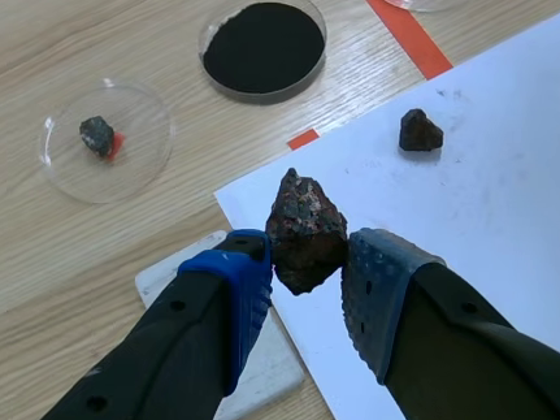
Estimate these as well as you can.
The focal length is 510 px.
Q1. Can you tell me whether the dark reddish-brown mineral located at <304, 232> or the streak plate located at <256, 372> is closer to the camera?
A1. the dark reddish-brown mineral

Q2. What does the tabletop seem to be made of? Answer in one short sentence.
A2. The tabletop seems to be made of wood or a wood-look material.

Q3. Give me the range from the camera to point <165, 52>.
A3. around 0.366 m

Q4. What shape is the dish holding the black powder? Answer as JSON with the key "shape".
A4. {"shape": "round"}

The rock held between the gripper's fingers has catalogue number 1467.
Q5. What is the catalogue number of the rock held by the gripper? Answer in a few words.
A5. Catalogue number 1467

Q6. Given point <320, 95> and point <317, 368>, return the one closer to the camera.
A6. point <317, 368>

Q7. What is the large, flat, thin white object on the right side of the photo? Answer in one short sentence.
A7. It looks like a sheet of white paper.

